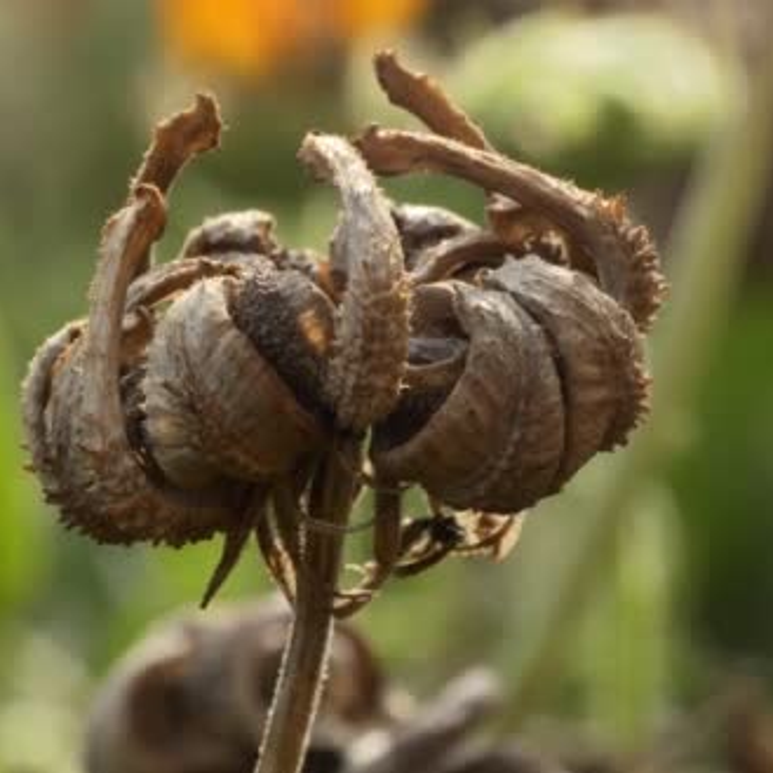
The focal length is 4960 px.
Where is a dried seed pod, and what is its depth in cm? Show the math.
Position in the image: (97, 412)
Endpoints: (111, 219), (125, 539)
Span in pixels = √((125 − 111)² + (539 − 219)²) = 320 px
Actual span ≈ 1.1 cm
Distance = focal length × actual span / span in pixels = 4960 × 1.1 / 320 = 17.1 cm
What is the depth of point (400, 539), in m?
0.18
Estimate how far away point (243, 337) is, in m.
0.18
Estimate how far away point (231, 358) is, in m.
0.18
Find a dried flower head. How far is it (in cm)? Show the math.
Position in the image: (348, 355)
Endpoints: (24, 421), (659, 285)
Span in pixels = √((659 − 24)² + (421 − 285)²) = 649 px
Actual span ≈ 2.3 cm
Distance = focal length × actual span / span in pixels = 4960 × 2.3 / 649 = 17.6 cm
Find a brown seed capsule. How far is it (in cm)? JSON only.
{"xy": [485, 412], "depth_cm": 17.7}
